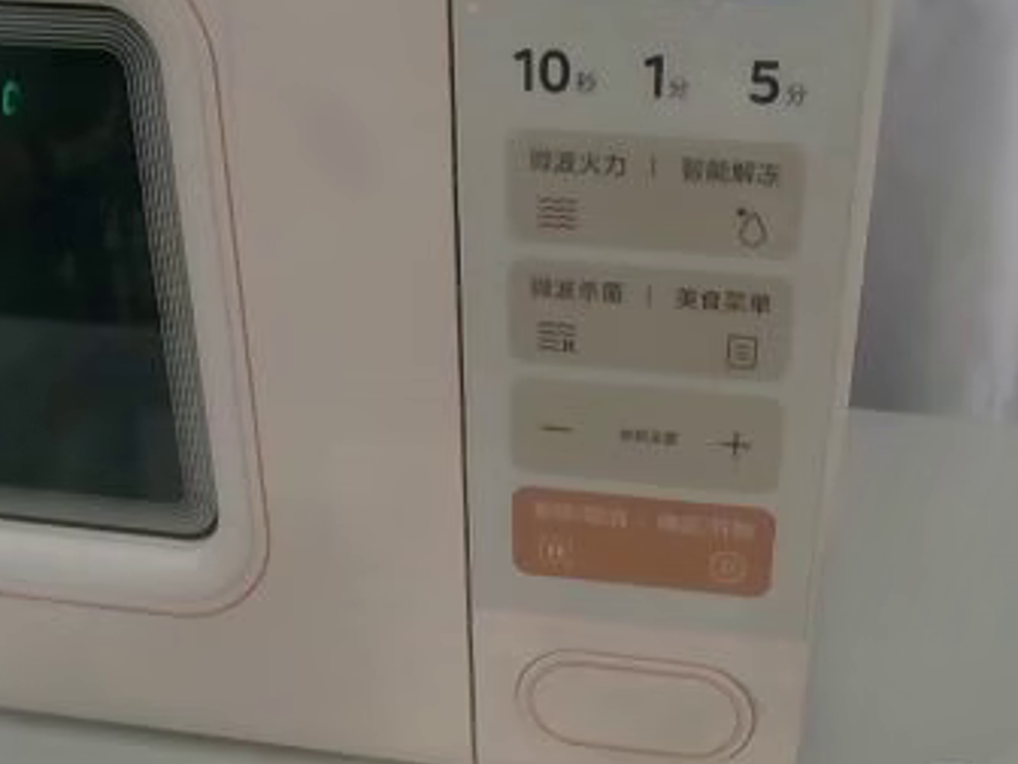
Work out how long the button at (604, 701) is. [cm] A rough figure will do. Tell me briefly.
Answer:
My estimate is 6 centimeters.
Which sits in front relative to the camera, the microwave or the button at (604, 701)? Tell me briefly.
Answer:
Should be the microwave.
